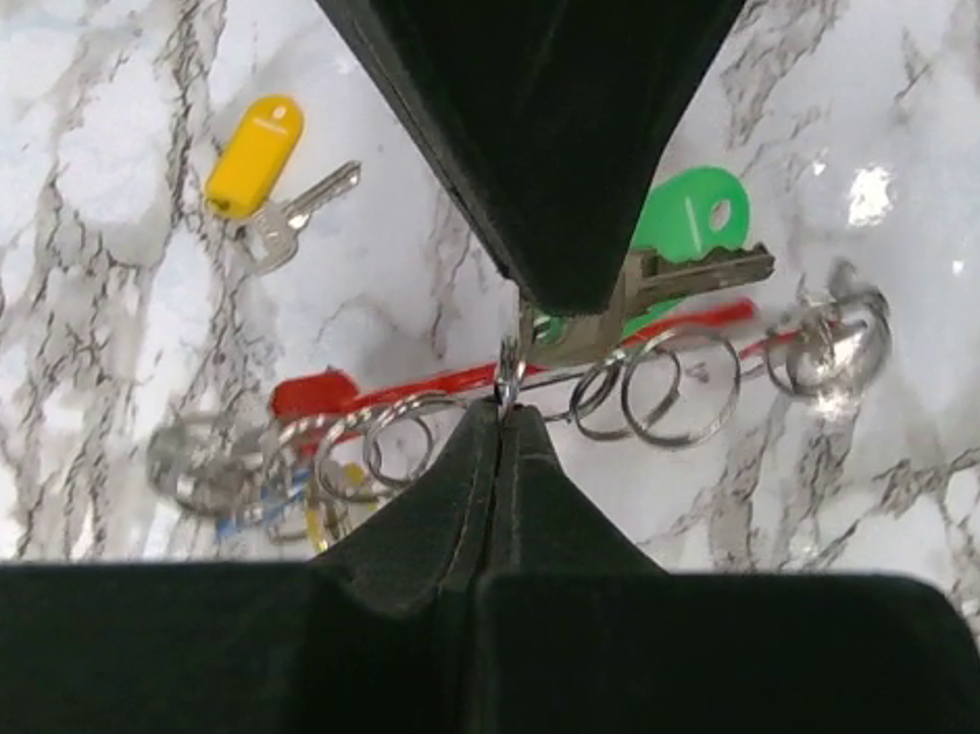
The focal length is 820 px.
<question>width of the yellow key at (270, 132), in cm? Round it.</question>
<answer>Something like 2cm.</answer>
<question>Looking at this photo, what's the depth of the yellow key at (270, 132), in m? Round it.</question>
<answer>Roughly 0.29m.</answer>
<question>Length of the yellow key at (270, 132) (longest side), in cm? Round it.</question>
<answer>Roughly 5cm.</answer>
